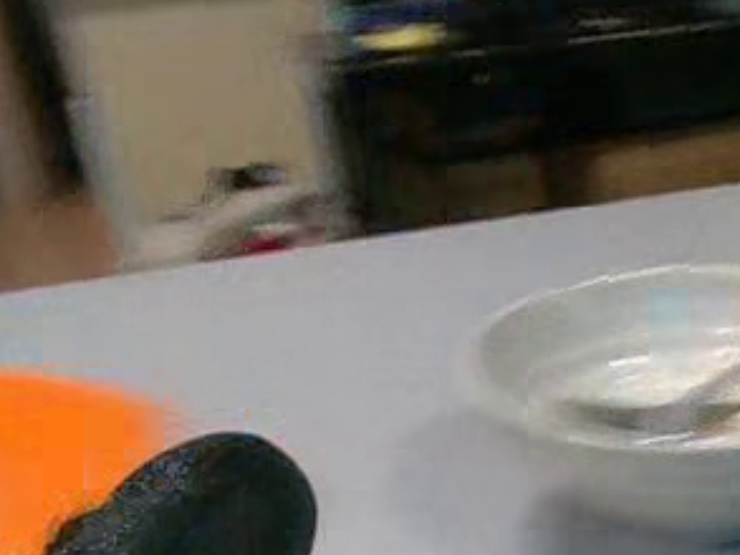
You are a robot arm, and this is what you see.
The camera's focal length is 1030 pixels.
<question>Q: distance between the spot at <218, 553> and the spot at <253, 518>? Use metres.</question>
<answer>Approximately 0.008 metres.</answer>
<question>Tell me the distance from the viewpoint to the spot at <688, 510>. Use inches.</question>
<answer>12.2 inches.</answer>
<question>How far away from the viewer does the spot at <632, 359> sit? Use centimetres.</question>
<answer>Depth: 41.5 centimetres.</answer>
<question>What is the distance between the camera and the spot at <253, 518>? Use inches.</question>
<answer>Somewhere near 3.5 inches.</answer>
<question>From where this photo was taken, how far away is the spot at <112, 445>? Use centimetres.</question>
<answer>I'd say 38.1 centimetres.</answer>
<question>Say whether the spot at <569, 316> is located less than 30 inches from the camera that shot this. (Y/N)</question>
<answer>Y</answer>
